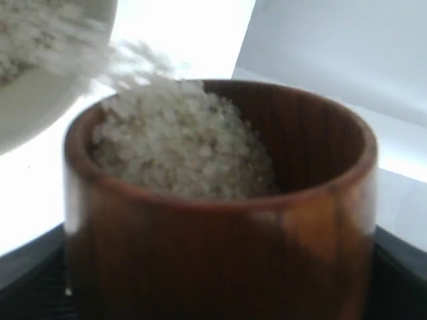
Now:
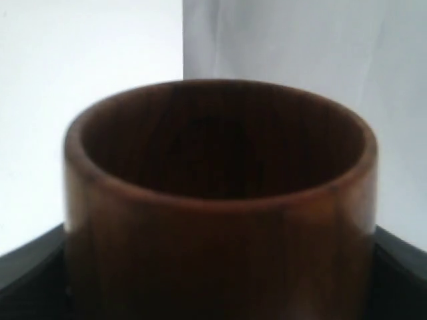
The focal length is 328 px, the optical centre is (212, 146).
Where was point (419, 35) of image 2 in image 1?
out of view
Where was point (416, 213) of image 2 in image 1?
out of view
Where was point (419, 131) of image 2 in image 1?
out of view
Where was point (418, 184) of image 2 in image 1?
out of view
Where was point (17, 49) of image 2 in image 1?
[19, 220]
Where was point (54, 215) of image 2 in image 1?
out of view
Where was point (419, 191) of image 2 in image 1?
out of view
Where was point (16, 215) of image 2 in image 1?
out of view
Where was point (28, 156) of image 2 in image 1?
out of view
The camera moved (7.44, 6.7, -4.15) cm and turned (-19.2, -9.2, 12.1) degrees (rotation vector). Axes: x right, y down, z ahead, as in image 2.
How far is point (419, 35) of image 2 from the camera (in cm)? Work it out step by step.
In image 1: out of view, so can't triangulate
Depth by eye ≈ 38.8 cm
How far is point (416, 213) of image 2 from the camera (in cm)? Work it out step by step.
In image 1: out of view, so can't triangulate
Depth by eye ≈ 45.2 cm
